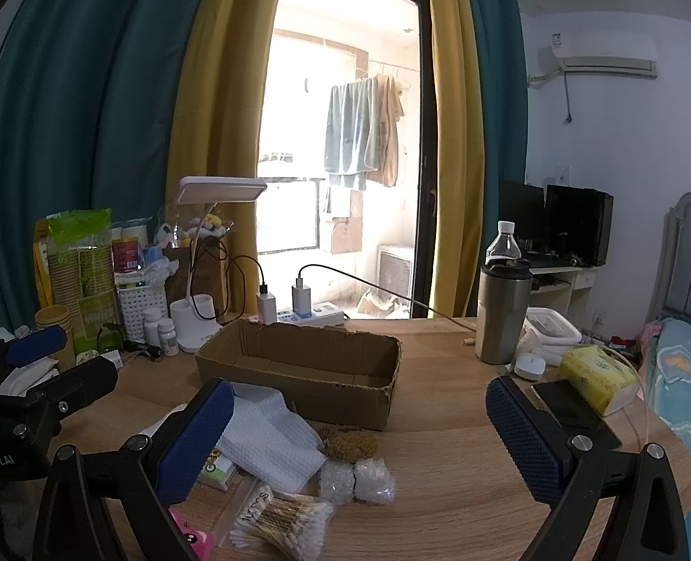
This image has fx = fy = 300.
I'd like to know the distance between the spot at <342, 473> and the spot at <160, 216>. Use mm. My estimate is 674 mm.
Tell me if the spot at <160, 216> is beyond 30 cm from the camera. Yes
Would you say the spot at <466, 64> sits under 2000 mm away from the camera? Yes
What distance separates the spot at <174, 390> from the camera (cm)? Looks like 37.9 cm.
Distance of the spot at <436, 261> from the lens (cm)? About 111.7 cm from the camera.
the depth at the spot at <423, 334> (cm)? Depth: 58.2 cm.
